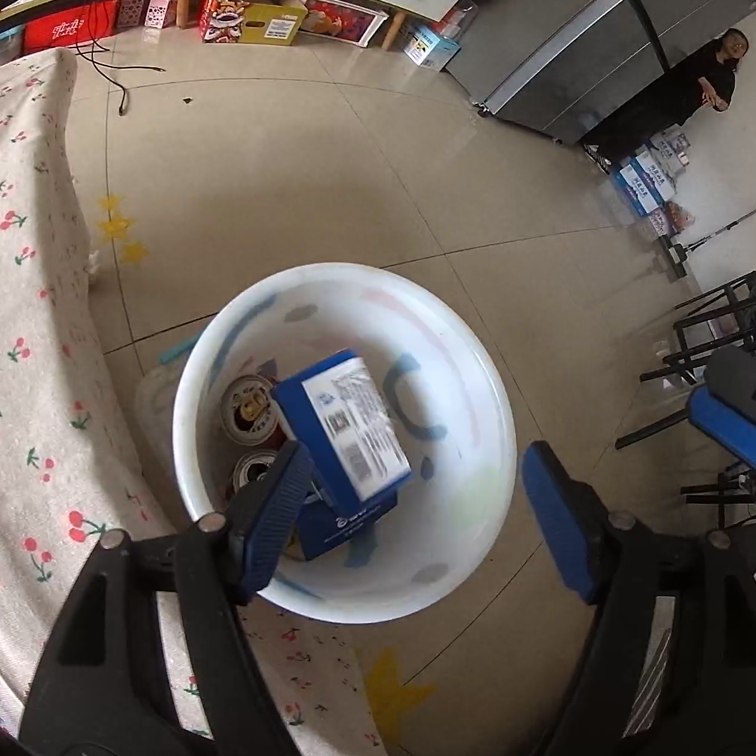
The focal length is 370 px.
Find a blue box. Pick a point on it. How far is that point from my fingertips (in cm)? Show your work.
Where the fingertips would meet: at (413, 450), depth ≈ 13.1 cm
Blue box: at (362, 463), depth ≈ 17.3 cm
Forward = object depth − fingertip depth = 17.3 − 13.1 = 4.2 cm
Right of the fingertips ≈ -2.5 cm
Down from the fingertips ≈ 1.8 cm
Straight-line distance = √(forward² + right² + down²) = √(4.2² + (-2.5)² + 1.8²) = 5.2 cm
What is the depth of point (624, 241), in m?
1.594
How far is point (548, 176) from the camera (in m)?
1.296
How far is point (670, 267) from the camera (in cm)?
216.8
